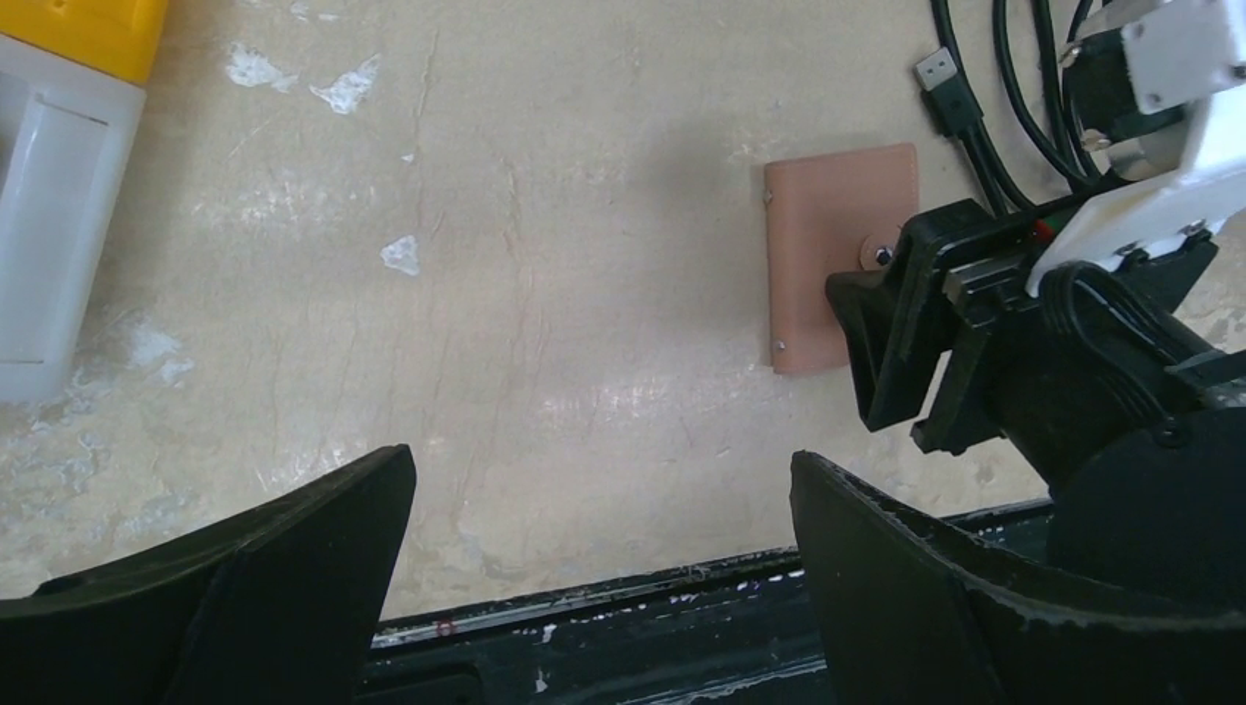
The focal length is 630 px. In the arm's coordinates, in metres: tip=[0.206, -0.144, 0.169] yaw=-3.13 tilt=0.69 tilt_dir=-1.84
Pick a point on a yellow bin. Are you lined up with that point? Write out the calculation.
Yellow bin: pixel (102, 33)
Where the gripper would land, going straight down: (536, 347)
Gap right in the picture ≈ -0.143 m
Gap up in the picture ≈ 0.116 m
Picture right, in the arm's axes = (cos(yaw), sin(yaw)) = (cos(-3.13), sin(-3.13)) = (-1.000, -0.012)
Picture up, in the arm's axes = (-sin(yaw), cos(yaw)) = (0.012, -1.000)
Move = gap right · picture right + gap up · picture up = -0.143 · (-1.000, -0.012) + 0.116 · (0.012, -1.000) = (0.144, -0.114) m
Target = tip + move = (0.206, -0.144) + (0.144, -0.114) = (0.350, -0.258) m
Distance to move = √(0.144² + (-0.114)²) = 0.184 m
Lined up (within 0.02 m)? 0.184 ≥ 0.02, so no
